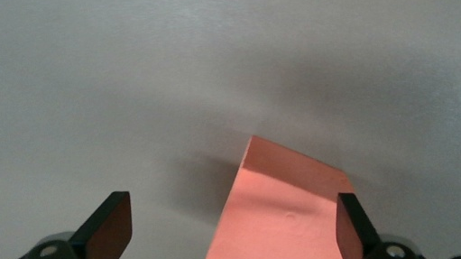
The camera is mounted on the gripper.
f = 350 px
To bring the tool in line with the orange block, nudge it right.
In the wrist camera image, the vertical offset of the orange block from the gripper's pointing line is 1.6 cm down.
